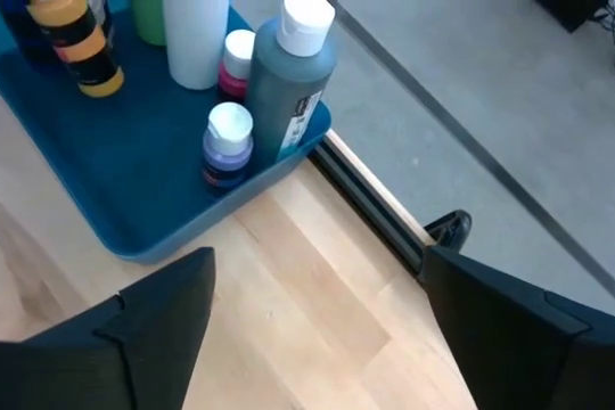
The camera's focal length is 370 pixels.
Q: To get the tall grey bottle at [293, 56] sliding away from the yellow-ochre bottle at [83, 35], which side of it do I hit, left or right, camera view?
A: Left.
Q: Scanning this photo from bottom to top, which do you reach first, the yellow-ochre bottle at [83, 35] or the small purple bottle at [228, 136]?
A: The small purple bottle.
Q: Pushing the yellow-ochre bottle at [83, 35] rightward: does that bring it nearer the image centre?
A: Yes.
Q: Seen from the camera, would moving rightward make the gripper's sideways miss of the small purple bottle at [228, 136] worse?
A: Yes.
